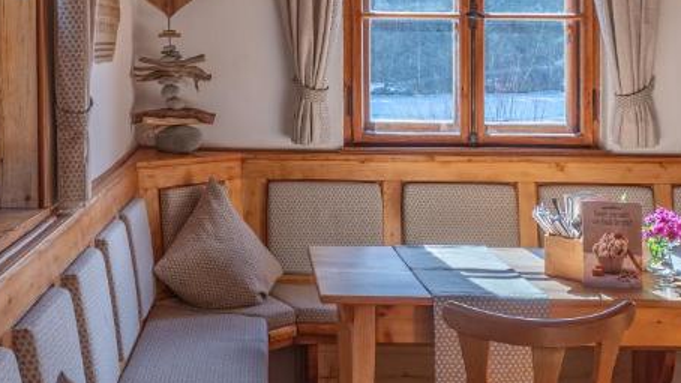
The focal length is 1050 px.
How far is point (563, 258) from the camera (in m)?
3.28
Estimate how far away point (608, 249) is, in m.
3.16
